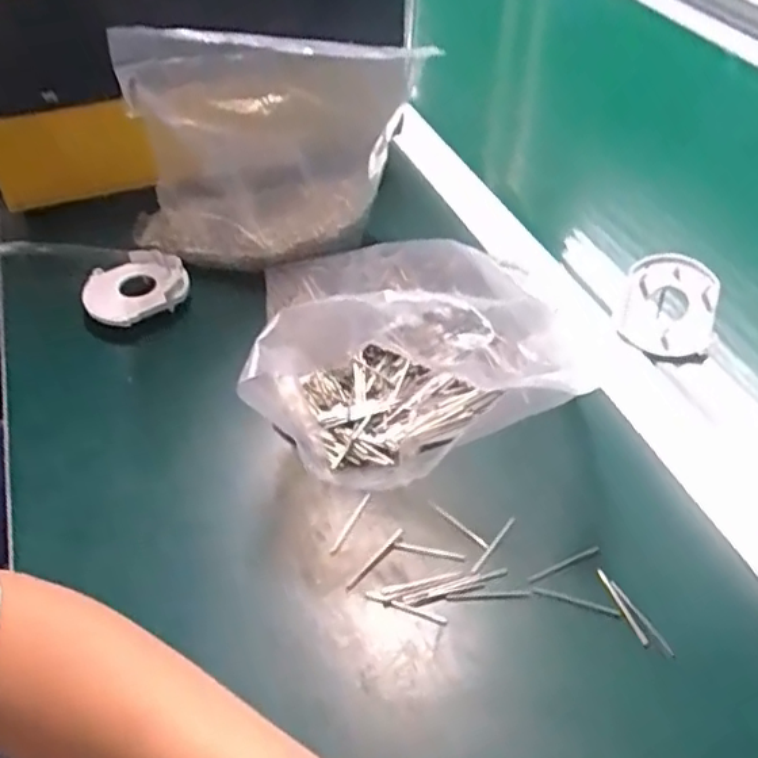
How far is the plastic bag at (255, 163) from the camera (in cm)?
50.9
